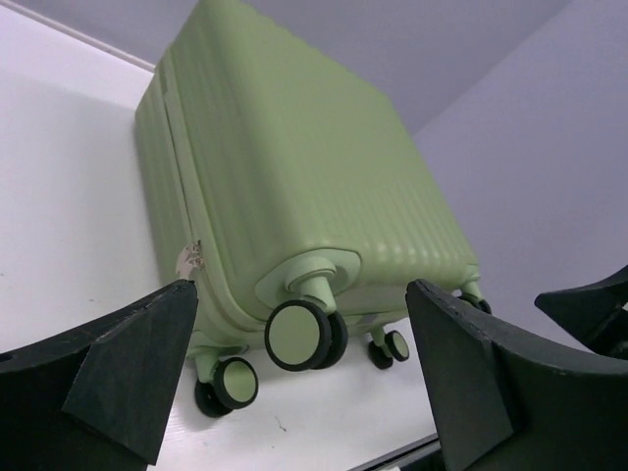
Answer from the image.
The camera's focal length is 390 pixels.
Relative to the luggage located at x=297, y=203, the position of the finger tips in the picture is lower.
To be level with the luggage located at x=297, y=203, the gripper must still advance 6.4 in.
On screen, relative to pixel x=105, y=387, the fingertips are higher.
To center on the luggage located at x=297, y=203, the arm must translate left.
